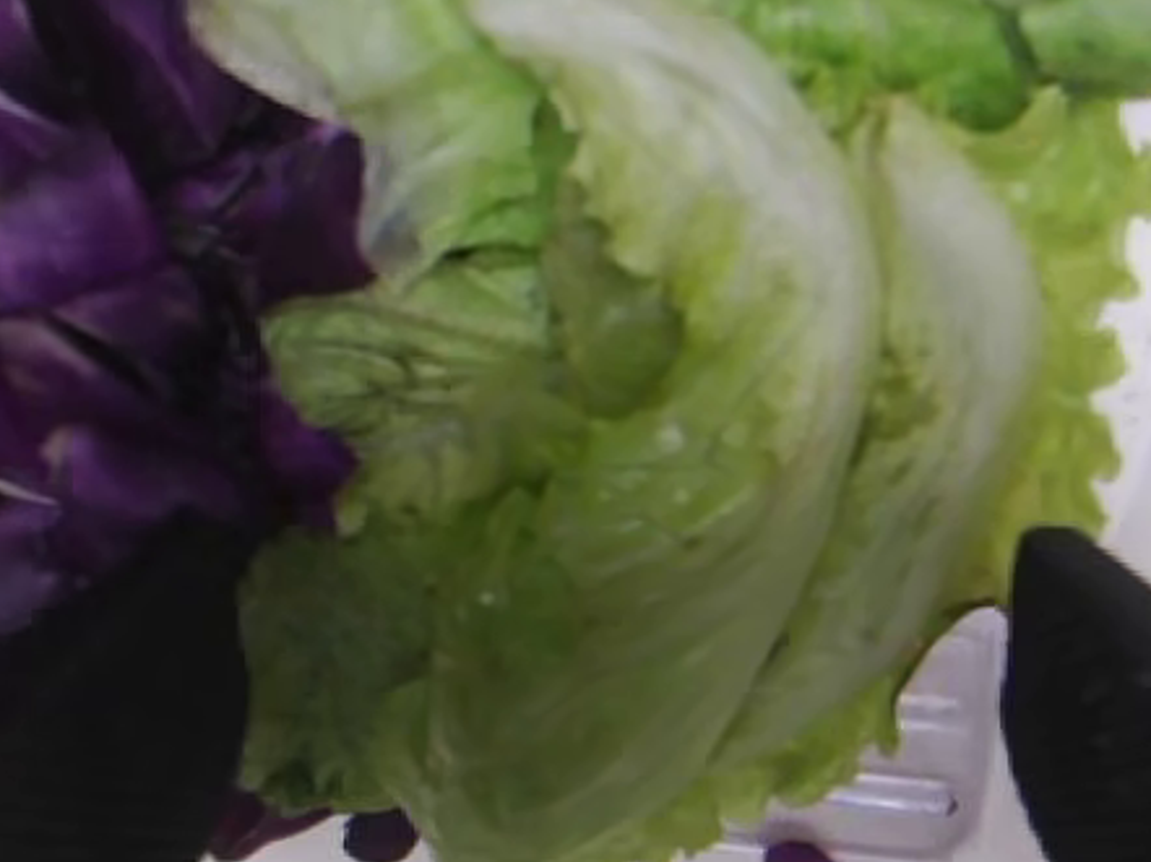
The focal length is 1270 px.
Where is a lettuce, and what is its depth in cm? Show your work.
Pixel: (647, 444)
Edges: (265, 321), (1112, 471)
Apparent span = √((1112 − 265)² + (471 − 321)²) = 860 px
Actual span ≈ 9.0 cm
Distance = focal length × actual span ÷ apparent span = 1270 × 9.0 ÷ 860 = 13.3 cm
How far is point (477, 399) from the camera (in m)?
0.13
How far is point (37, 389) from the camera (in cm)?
13.4
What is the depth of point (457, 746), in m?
0.13
